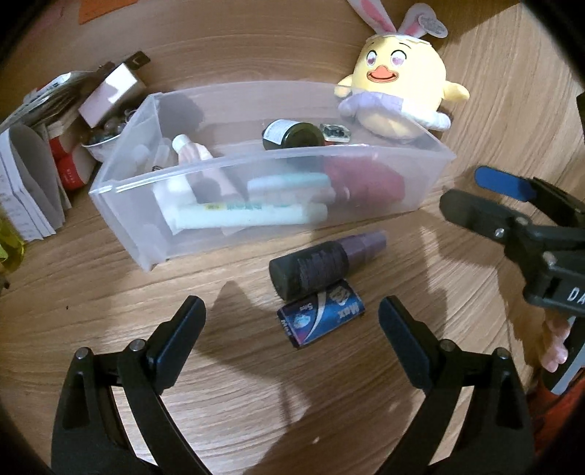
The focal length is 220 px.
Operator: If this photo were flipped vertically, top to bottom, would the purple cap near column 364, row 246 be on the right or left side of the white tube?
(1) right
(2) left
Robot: 1
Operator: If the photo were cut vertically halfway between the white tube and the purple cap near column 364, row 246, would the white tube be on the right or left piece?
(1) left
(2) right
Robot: 1
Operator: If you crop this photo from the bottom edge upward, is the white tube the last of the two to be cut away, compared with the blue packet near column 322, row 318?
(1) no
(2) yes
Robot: 2
